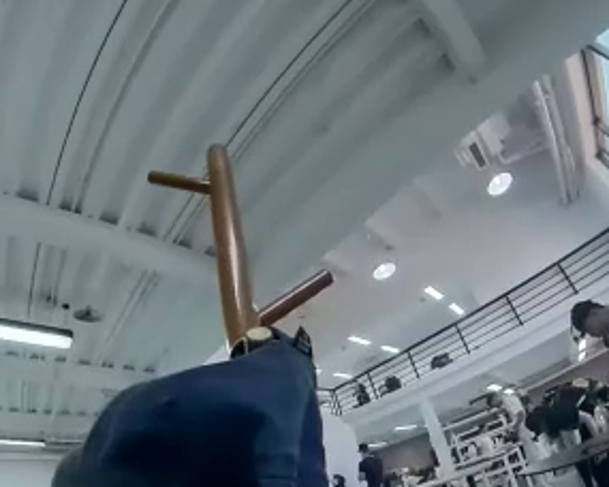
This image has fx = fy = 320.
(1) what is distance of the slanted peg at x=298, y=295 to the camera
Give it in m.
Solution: 0.299 m
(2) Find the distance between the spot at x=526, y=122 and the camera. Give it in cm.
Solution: 504.1 cm
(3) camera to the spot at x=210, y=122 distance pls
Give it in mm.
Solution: 1637 mm
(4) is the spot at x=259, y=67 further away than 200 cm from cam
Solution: No
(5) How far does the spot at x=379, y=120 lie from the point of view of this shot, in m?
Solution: 1.861 m
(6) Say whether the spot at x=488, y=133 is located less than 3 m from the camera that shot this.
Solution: No
